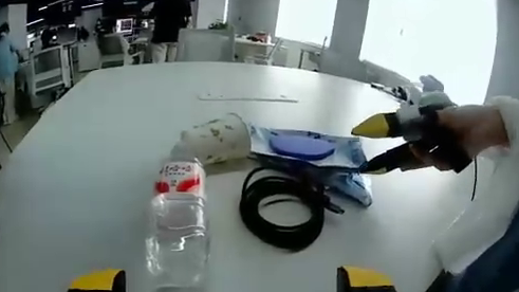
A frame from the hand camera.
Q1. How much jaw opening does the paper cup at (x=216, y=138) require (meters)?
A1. 0.057

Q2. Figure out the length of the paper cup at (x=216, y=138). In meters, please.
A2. 0.094

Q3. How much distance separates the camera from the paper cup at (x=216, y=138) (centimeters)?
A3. 28.7

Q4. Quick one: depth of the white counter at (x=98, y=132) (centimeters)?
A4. 37.4

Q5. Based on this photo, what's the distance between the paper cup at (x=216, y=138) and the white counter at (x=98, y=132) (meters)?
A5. 0.255

